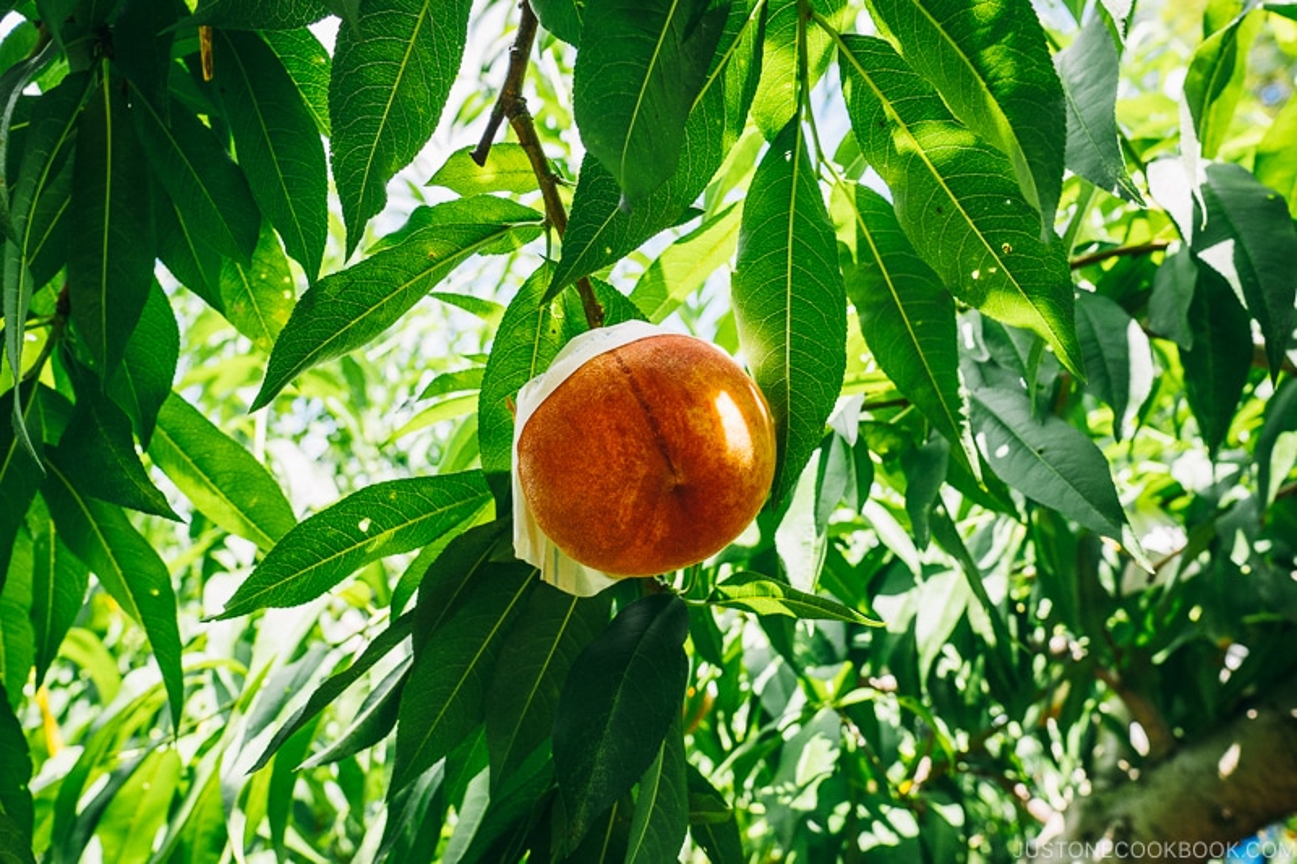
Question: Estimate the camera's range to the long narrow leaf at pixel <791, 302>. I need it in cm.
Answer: 50.4 cm

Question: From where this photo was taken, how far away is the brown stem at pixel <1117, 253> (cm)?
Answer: 74.7 cm

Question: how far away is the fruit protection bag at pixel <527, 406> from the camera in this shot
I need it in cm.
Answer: 51.0 cm

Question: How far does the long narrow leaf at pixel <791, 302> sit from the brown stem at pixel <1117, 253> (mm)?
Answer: 304 mm

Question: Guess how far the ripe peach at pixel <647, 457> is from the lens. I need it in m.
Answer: 0.480 m

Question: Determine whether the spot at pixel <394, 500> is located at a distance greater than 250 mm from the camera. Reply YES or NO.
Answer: YES

